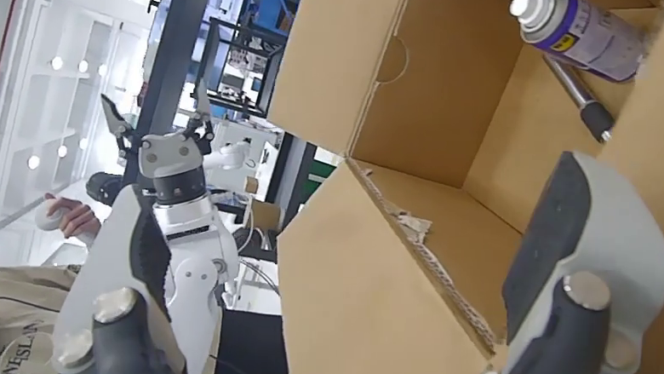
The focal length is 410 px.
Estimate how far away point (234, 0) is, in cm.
307.2
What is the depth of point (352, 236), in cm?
33.3
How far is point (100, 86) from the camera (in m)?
5.387
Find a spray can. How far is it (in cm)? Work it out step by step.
Pixel: (561, 23)
Endpoints: (562, 59), (590, 3)
Size in pixels = sqrt((590 - 562)**2 + (59 - 3)**2) = 63 px
Actual size ~ 4.2 cm
Distance from the camera = focal length * actual size / size in pixels = 410 * 4.2 / 63 = 27.3 cm
